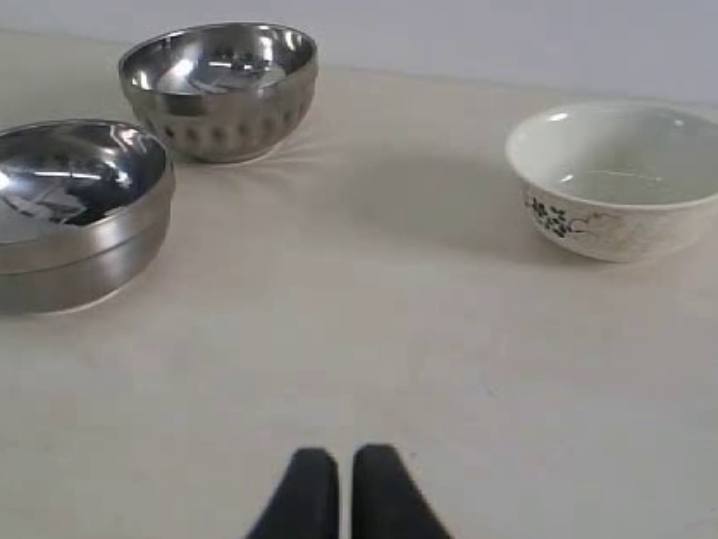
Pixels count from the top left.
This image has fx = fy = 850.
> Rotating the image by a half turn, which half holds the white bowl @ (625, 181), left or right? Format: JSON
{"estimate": "left"}
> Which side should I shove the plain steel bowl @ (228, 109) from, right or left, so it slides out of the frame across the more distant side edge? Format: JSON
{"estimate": "left"}
